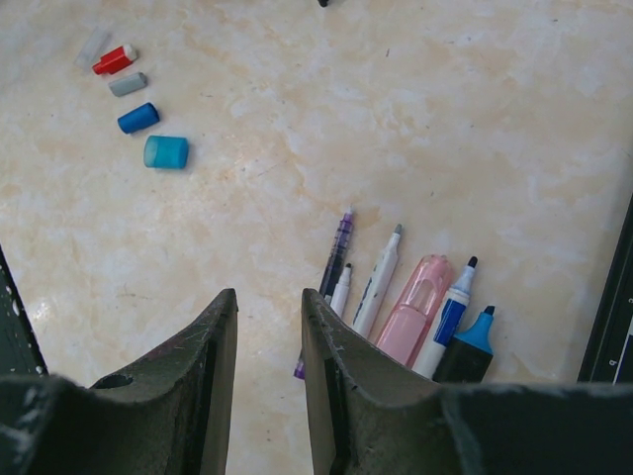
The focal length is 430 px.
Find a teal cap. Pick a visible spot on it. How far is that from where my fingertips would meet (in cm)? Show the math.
Where the fingertips would meet: at (269, 299), depth ≈ 14.9 cm
Teal cap: at (165, 148), depth ≈ 33.5 cm
Forward = object depth - fingertip depth = 33.5 - 14.9 = 18.6 cm
Right of the fingertips ≈ -8.7 cm
Down from the fingertips ≈ -9.2 cm
Total distance = √(forward² + right² + down²) = √(18.6² + (-8.7)² + (-9.2)²) = 22.5 cm
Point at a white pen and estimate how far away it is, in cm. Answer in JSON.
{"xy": [387, 262], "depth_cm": 28.0}
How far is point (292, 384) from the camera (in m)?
0.291
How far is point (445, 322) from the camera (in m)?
0.260
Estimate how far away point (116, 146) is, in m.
0.366
